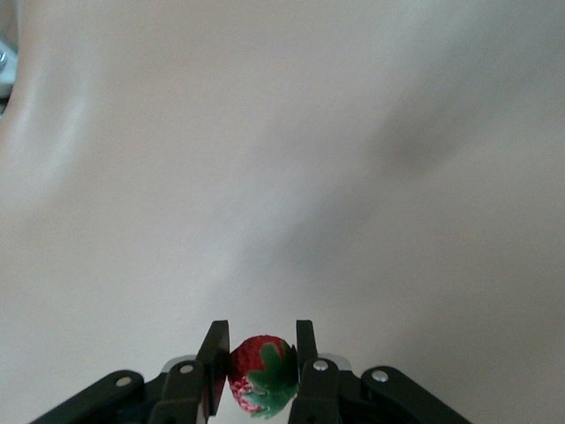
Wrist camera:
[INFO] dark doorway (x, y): No dark doorway visible
[INFO] strawberry pixel: (262,374)
